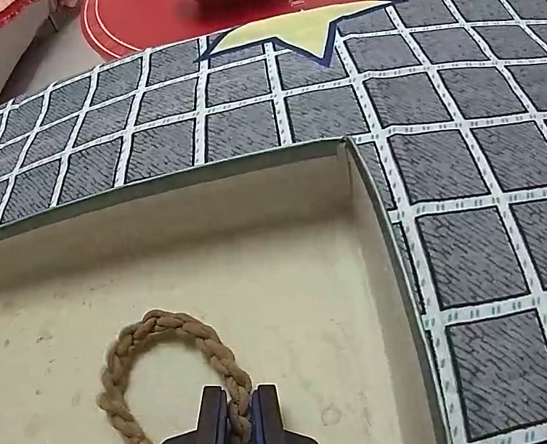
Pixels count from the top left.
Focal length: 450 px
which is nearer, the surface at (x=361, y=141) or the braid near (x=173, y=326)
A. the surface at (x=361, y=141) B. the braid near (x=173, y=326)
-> B.
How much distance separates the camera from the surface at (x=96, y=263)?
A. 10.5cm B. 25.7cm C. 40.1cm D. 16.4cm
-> D.
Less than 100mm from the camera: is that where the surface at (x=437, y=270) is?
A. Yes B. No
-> B.
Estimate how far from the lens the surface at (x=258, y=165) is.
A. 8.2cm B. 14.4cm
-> B.
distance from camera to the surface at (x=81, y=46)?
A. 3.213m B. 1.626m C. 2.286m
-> B.
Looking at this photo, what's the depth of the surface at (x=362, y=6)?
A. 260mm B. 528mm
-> A.
